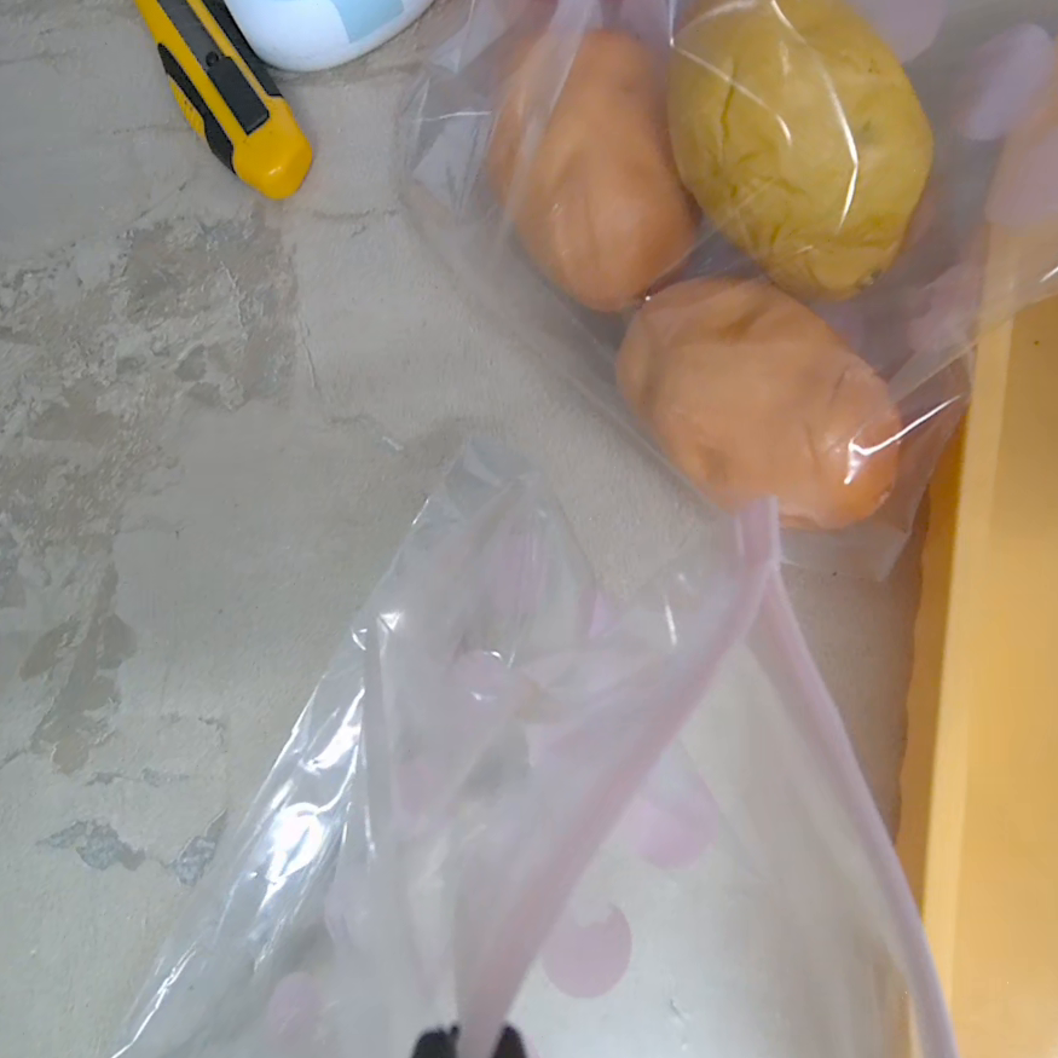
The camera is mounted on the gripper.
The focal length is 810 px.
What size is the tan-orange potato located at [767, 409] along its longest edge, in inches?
3.5
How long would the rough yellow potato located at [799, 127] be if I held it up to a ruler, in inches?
3.3
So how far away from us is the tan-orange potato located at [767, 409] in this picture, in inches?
9.1
